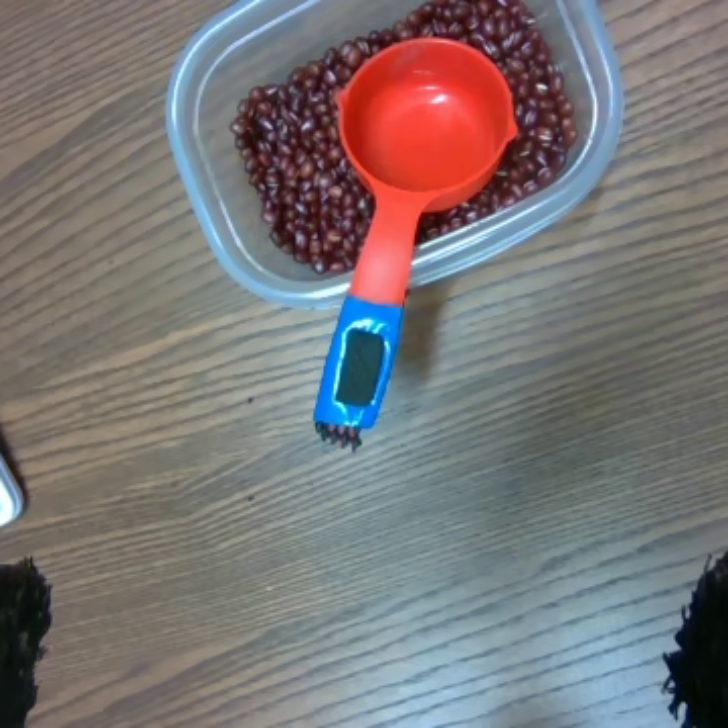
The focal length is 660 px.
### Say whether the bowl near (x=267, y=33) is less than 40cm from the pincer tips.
Yep.

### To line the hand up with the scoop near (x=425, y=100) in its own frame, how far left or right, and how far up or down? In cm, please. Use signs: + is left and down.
-2.0, -5.7

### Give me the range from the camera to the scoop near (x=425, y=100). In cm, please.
26.7

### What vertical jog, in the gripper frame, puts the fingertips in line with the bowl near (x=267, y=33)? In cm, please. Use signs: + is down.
-8.2

